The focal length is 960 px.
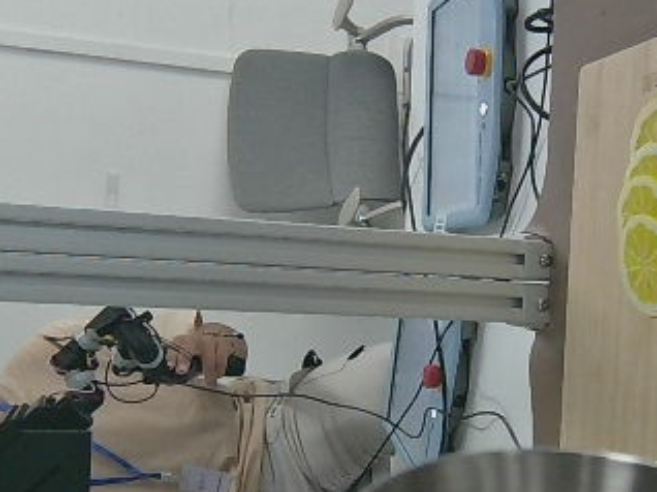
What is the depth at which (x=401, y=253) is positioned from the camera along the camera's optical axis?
0.678 meters

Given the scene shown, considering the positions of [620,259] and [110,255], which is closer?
[620,259]

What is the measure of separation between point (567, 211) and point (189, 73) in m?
2.084

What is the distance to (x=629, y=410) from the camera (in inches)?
21.99

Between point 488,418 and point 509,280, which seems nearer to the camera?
point 509,280

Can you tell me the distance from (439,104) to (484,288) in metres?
0.569

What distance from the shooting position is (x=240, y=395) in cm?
181.3

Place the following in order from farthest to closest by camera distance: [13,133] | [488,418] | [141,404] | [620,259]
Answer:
[13,133] → [141,404] → [488,418] → [620,259]

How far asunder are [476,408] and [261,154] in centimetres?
147.9

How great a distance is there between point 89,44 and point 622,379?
88.06 inches

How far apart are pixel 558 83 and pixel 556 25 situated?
46mm

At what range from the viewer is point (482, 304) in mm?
692

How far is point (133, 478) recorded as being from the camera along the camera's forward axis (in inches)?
70.45

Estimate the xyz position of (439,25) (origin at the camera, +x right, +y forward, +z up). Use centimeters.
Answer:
(14.1, 123.6, 27.8)

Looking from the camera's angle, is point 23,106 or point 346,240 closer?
point 346,240

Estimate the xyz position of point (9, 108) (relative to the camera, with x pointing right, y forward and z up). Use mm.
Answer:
(-780, 2540, 334)

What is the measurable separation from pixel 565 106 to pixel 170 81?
2.042 meters

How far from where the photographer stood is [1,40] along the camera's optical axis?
8.329 feet

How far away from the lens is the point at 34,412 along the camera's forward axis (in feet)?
4.105

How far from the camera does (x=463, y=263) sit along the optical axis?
2.256ft

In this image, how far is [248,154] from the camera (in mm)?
2494

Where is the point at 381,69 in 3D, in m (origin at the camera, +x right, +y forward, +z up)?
(0.141, 2.561, 0.460)

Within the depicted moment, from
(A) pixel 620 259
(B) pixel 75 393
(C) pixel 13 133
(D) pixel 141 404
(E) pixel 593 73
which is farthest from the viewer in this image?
(C) pixel 13 133
